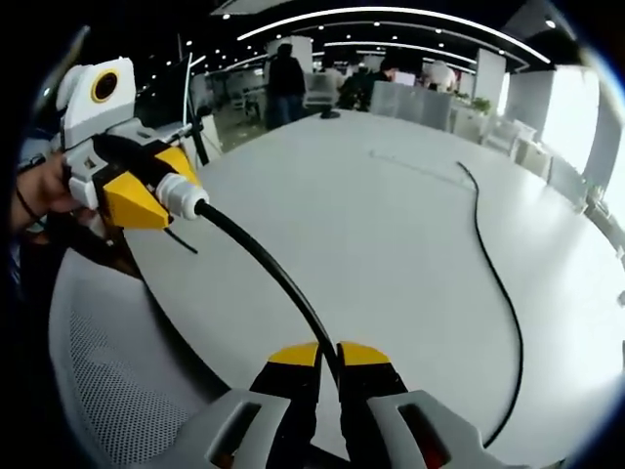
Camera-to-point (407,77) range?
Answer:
91.8 in
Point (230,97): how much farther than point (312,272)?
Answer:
136.7 in
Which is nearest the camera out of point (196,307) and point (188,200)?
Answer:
Point (188,200)
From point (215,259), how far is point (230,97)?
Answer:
211.5 in
